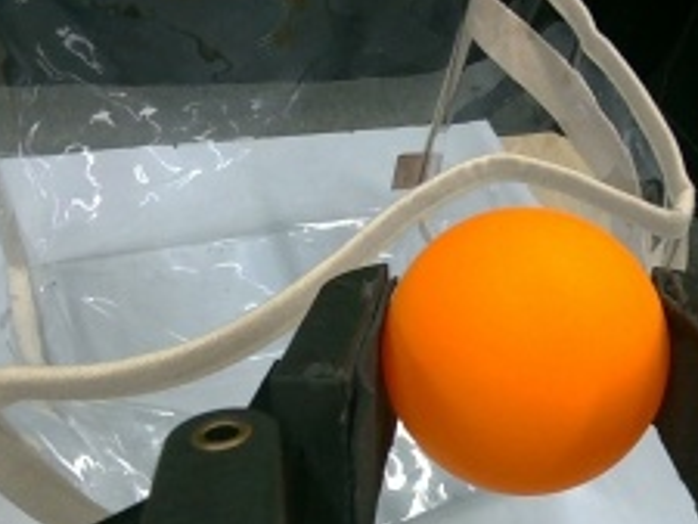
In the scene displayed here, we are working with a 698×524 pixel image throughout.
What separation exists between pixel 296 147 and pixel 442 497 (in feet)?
0.772

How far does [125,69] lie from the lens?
34.2cm

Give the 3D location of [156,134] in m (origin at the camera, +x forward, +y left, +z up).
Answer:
(0.399, 0.104, 0.070)

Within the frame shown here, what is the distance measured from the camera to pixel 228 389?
14.45 inches

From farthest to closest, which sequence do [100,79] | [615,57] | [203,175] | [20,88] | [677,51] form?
[677,51]
[203,175]
[100,79]
[20,88]
[615,57]

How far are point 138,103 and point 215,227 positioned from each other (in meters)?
0.091

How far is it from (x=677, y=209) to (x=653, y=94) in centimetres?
135.7

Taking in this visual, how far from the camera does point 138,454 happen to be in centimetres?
34.0

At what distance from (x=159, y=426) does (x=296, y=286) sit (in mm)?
220

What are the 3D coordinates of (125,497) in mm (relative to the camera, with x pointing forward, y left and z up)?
(326, 100, -108)

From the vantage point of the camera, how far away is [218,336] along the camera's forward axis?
0.148 meters

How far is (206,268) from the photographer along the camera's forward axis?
417mm

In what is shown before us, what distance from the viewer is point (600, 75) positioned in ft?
0.851

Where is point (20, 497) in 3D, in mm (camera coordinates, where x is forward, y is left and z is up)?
(163, 72, -53)

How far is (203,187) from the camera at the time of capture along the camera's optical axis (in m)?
0.438

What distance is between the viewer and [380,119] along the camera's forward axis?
0.417 m

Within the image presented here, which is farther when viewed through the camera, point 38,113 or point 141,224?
point 141,224

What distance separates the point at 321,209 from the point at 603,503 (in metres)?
0.252

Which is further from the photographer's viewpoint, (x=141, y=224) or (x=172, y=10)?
(x=141, y=224)

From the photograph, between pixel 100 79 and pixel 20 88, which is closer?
pixel 20 88

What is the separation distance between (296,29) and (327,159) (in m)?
0.117

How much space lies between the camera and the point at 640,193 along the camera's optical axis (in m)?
0.251

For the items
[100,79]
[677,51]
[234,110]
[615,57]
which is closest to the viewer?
[615,57]
